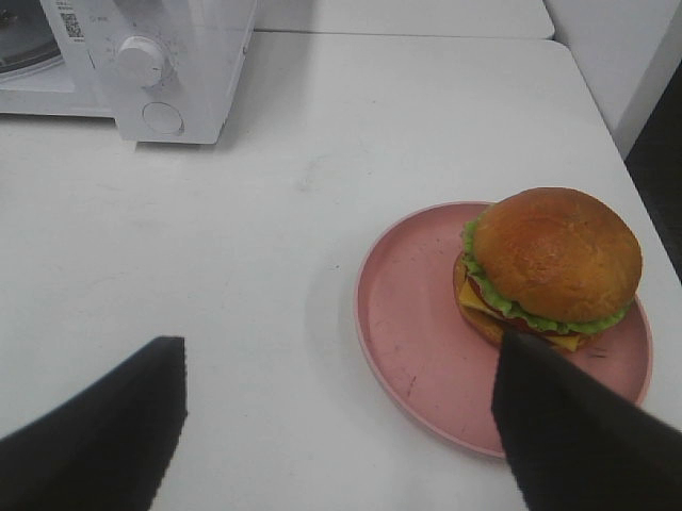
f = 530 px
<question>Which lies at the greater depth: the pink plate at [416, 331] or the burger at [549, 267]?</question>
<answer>The pink plate.</answer>
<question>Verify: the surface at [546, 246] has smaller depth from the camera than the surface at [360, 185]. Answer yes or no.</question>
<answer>Yes.</answer>
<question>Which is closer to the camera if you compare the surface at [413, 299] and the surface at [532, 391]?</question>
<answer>The surface at [532, 391].</answer>
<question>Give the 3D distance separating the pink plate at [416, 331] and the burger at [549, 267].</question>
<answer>0.113 meters.</answer>
